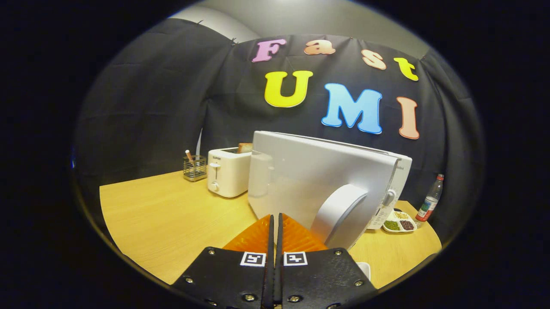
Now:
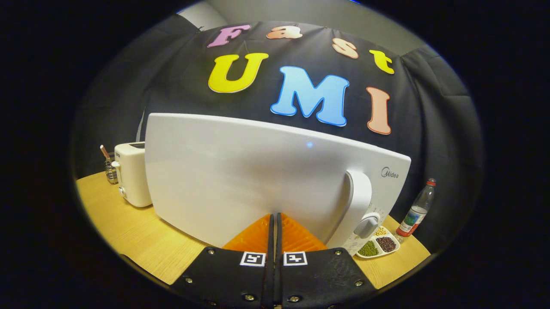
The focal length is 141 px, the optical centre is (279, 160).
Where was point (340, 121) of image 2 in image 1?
[376, 130]
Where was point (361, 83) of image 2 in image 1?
[391, 94]
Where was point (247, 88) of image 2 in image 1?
[300, 103]
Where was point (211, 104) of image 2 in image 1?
[271, 117]
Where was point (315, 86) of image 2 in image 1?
[355, 100]
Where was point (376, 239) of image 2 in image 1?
[399, 221]
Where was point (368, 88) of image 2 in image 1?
[397, 98]
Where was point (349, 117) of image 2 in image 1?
[384, 126]
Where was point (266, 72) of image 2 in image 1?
[313, 89]
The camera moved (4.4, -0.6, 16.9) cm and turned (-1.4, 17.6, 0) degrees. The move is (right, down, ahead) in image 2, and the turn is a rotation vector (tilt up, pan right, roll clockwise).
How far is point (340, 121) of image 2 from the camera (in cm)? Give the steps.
Same point in image 1: (376, 130)
Lens distortion: too large to triangulate
Depth by eye ≈ 55.7 cm
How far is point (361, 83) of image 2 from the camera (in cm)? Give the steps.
Same point in image 1: (391, 94)
Lens distortion: too large to triangulate
Depth by eye ≈ 53.4 cm
